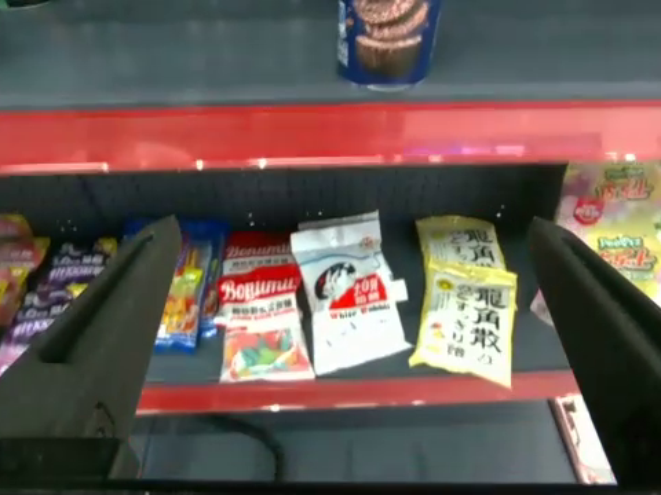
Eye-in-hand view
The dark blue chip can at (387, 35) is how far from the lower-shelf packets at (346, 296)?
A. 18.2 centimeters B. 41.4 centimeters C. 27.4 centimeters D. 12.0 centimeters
B
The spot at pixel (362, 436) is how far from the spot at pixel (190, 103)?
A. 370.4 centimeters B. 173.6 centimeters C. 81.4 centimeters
C
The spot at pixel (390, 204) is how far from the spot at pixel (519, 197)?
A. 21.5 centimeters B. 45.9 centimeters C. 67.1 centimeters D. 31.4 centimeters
A
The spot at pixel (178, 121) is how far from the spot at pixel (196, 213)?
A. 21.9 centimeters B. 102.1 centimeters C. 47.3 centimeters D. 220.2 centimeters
C
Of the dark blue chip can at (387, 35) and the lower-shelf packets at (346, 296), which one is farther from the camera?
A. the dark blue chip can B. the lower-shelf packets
B
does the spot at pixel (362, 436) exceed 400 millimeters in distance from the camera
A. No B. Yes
B
